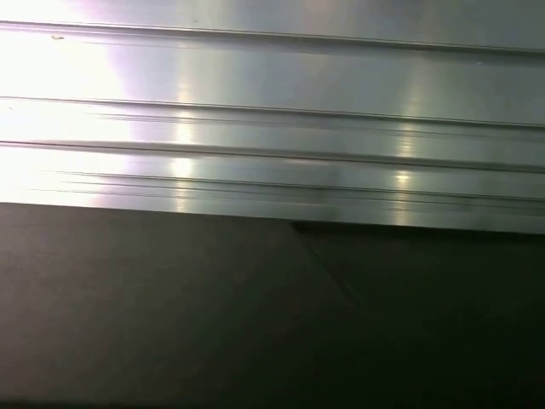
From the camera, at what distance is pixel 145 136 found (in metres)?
0.192

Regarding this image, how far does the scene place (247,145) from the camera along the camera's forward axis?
0.193m

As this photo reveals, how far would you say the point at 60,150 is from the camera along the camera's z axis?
19.7 cm

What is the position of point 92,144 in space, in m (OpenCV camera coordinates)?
(-0.103, -0.039, 0.194)

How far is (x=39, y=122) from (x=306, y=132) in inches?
5.92

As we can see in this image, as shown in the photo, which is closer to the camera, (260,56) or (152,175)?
(260,56)

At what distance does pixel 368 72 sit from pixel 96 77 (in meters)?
0.148

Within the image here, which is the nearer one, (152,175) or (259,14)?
(259,14)

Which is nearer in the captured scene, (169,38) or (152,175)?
(169,38)

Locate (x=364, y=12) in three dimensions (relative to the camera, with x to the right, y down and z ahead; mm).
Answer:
(49, -104, 175)

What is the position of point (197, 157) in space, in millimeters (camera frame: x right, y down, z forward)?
(-43, -32, 199)

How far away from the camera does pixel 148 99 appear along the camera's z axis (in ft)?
0.601

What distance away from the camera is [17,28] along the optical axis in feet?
0.590

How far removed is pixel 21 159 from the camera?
0.198 metres

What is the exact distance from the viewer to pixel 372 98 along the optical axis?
183 millimetres

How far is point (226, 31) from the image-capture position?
17.9 cm

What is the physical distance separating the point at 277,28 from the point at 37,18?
129 millimetres

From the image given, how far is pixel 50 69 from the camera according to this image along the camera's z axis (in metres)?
0.182

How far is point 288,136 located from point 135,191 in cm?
9.7

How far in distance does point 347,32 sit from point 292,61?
0.032 metres

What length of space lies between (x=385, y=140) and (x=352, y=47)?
54mm
